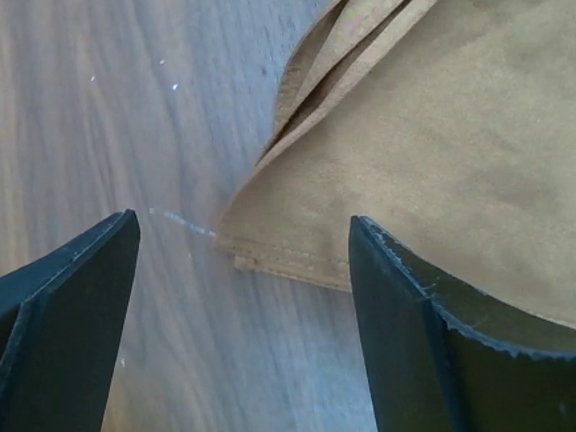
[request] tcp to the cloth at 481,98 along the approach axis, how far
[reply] Approx. 0.059 meters
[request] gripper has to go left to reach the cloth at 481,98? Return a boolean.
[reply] False
